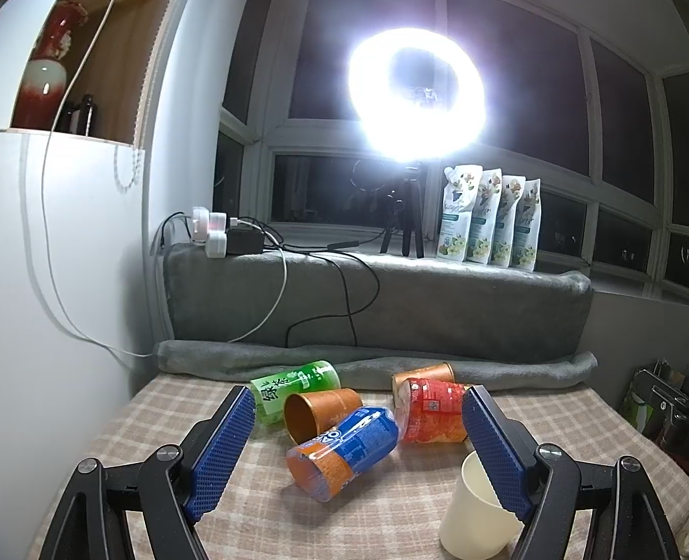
Measured from the camera, the spot at x=535, y=71 is 107.2 centimeters away.
Along the depth axis, the spot at x=492, y=153 lies beyond the spot at x=420, y=311 by 65.8 centimeters.
The estimated depth of the spot at x=557, y=286 from the camera is 49.2 centimeters.
The distance from the camera to the spot at x=489, y=416 comes out to 8.5 centimeters.
The range from the camera to the spot at x=105, y=198 is 36.4 centimeters.
The estimated depth of the spot at x=283, y=281 from the camera is 49.4 centimeters.
The spot at x=557, y=286 and the spot at x=283, y=281 sit about 50.2 centimeters from each other.
